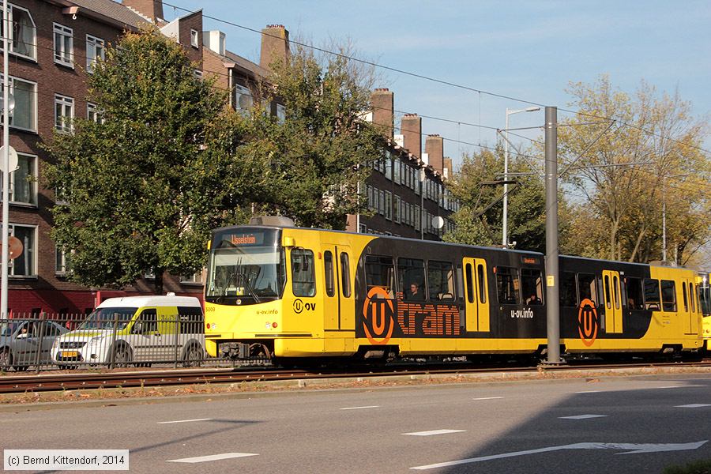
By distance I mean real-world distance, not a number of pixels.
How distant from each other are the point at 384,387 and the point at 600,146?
126 ft

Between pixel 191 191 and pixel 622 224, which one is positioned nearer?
pixel 191 191

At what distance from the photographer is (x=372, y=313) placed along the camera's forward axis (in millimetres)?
25312

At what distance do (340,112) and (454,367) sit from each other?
18.8 meters

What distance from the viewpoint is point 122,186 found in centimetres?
3856

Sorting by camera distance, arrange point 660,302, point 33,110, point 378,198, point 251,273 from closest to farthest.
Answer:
1. point 251,273
2. point 660,302
3. point 33,110
4. point 378,198

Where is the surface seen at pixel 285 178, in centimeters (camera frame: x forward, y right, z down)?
(4562, -299, -252)

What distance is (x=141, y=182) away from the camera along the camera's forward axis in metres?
39.0

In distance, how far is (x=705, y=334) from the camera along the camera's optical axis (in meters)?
40.1

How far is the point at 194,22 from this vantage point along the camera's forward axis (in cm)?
5584

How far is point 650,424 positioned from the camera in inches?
496

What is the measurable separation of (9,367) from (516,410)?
49.5ft

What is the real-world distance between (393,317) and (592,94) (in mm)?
34135

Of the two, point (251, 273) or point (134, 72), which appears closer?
point (251, 273)

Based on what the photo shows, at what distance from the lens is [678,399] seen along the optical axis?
17.1 meters

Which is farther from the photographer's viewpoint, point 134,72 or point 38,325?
point 134,72

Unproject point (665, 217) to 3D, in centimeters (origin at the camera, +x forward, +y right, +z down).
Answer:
(6131, 1785, -111)

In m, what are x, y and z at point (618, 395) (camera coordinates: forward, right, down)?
(18.33, 4.53, 2.73)

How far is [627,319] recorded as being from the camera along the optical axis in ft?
112

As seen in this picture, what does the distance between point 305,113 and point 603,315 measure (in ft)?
58.6

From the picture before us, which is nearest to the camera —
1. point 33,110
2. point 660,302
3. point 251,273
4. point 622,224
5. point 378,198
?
point 251,273

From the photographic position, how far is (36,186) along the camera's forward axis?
146 ft

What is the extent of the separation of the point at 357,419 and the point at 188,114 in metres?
27.7
